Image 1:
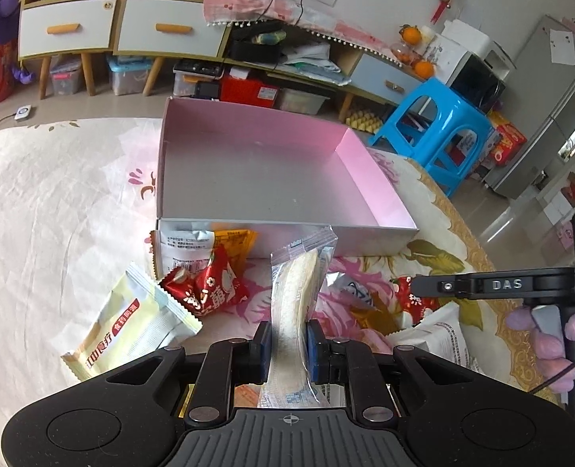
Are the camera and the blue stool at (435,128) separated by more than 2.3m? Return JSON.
{"result": false}

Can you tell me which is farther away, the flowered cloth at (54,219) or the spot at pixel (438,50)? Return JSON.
{"result": "spot at pixel (438,50)"}

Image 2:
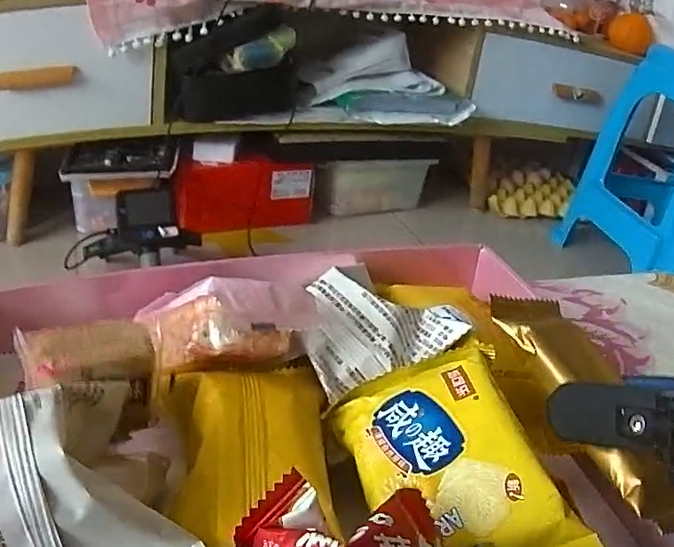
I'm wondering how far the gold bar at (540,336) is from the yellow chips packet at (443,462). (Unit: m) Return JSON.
{"result_m": 0.057}

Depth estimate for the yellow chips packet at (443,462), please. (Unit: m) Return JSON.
{"result_m": 0.189}

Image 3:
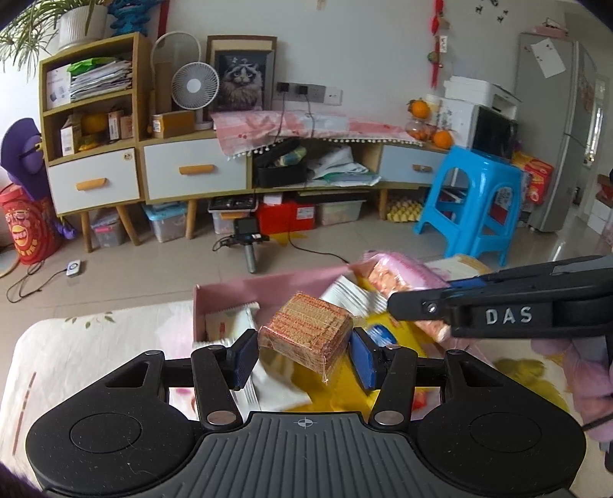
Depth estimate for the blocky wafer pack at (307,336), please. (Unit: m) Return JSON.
{"result_m": 0.141}

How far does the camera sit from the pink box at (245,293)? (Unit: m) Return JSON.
{"result_m": 0.311}

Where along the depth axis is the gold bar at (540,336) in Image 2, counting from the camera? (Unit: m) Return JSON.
{"result_m": 0.215}

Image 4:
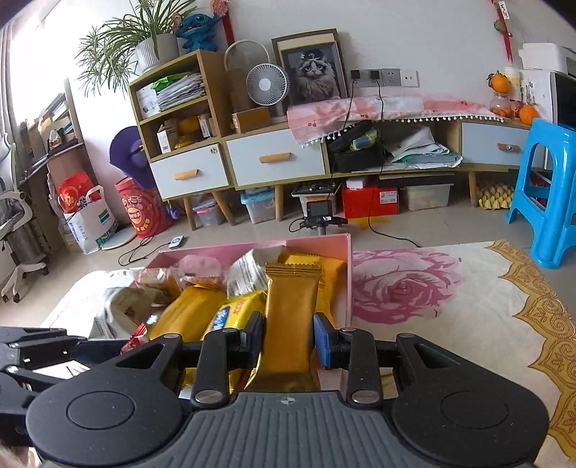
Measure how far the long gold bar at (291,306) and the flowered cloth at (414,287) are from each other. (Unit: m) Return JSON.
{"result_m": 0.181}

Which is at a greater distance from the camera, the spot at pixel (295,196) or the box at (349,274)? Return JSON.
{"result": "spot at pixel (295,196)"}

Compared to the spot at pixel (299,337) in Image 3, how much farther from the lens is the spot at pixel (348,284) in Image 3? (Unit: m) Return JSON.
{"result_m": 0.149}

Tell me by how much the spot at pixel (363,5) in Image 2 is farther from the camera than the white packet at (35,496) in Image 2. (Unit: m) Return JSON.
{"result_m": 0.875}

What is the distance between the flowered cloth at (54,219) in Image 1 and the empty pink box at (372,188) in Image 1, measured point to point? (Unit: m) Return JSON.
{"result_m": 0.349}

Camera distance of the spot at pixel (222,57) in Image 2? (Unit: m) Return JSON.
{"result_m": 0.954}

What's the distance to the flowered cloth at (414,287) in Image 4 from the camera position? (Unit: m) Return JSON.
{"result_m": 0.251}

